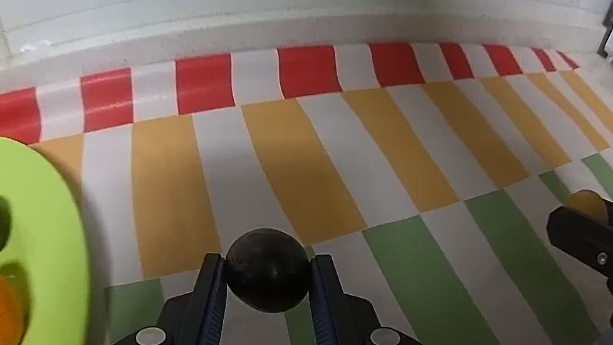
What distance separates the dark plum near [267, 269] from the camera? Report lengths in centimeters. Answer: 11.0cm
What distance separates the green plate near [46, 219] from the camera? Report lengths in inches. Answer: 6.3in
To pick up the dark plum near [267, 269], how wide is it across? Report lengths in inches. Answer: 1.1in
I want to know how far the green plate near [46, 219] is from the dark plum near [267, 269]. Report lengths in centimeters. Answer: 11.7cm
